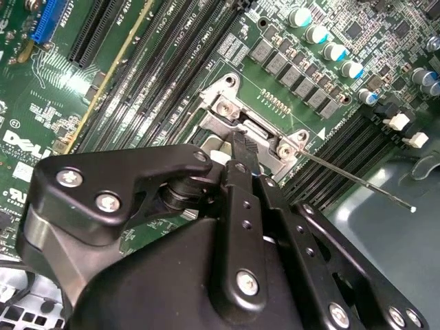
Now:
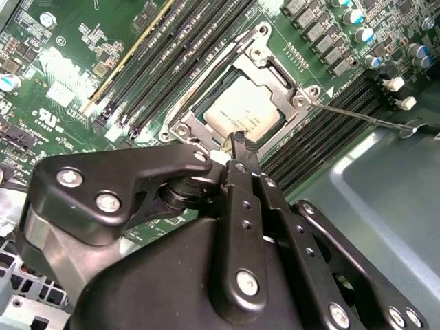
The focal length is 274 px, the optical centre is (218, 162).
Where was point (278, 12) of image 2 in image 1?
[245, 59]
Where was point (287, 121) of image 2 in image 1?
[273, 174]
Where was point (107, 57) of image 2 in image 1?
[65, 132]
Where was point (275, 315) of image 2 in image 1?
on the gripper
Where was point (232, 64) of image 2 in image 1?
[198, 125]
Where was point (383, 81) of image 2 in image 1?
[383, 119]
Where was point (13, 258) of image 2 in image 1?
[14, 324]
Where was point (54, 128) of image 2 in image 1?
hidden
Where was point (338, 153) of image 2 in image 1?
[340, 197]
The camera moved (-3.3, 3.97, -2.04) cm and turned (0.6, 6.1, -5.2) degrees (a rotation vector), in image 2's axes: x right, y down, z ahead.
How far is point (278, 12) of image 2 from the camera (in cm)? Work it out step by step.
In image 1: (245, 59)
Lens distortion: small
With the camera's turn undone = (245, 59) rotated by (-0.6, -6.1, 5.2) degrees = (225, 64)
Parallax in x = 225 - 278 = -53 px
Pixels from centre = 225 - 218 = 7 px
Depth = (focal length · move right - pixels from centre · move ahead) / parallax = (274 · (-3.3) - 7 · (-2.04)) / (-53) = (-904.2 - (-14.28)) / (-53) = -889.92 / (-53) = 16.8 cm
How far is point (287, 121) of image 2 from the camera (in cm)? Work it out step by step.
In image 1: (273, 174)
Lens distortion: small
With the camera's turn undone = (273, 174) rotated by (-0.6, -6.1, 5.2) degrees = (242, 180)
Parallax in y = 180 - 121 = 59 px
Pixels from centre = 180 - 162 = 18 px
Depth = (focal length · move down - pixels from centre · move ahead) / parallax = (274 · 3.97 - 18 · (-2.04)) / 59 = (1087.78 - (-36.72)) / 59 = 1124.5 / 59 = 19.1 cm
